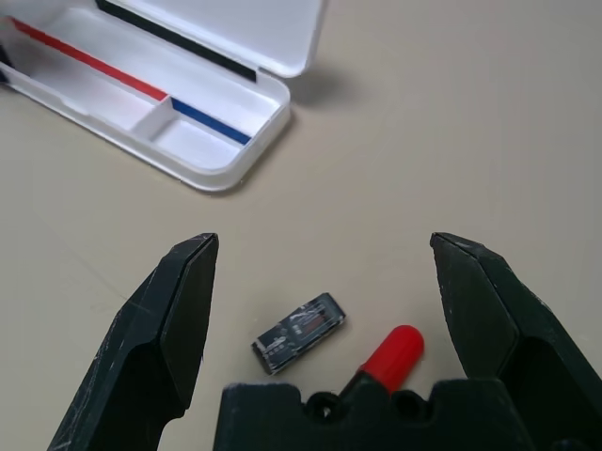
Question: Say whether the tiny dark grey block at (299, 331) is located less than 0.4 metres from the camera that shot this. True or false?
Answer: True.

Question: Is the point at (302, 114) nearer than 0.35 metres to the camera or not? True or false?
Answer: True.

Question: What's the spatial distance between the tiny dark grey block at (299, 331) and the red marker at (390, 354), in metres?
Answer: 0.043 metres.

